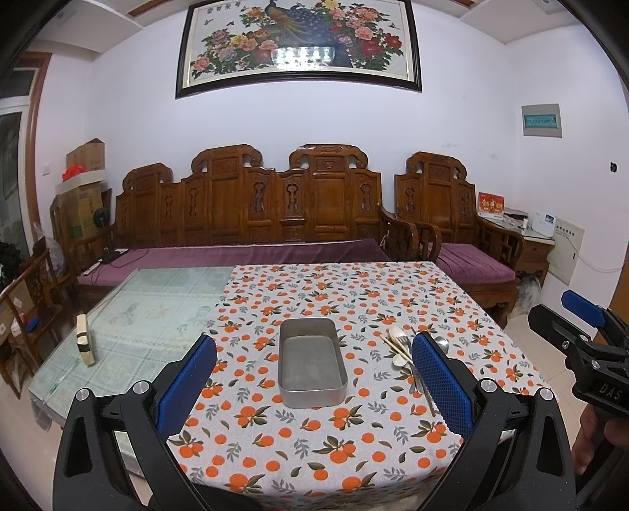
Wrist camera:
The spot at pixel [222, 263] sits 1.25 meters from the camera.
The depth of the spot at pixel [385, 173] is 1.55 meters.
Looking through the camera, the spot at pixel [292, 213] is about 1.55 meters away.
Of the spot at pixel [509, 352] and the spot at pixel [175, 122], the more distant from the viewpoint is the spot at pixel [175, 122].
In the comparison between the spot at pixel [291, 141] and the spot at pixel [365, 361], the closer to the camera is the spot at pixel [365, 361].
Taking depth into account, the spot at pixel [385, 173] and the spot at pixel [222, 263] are 1.23 meters apart.
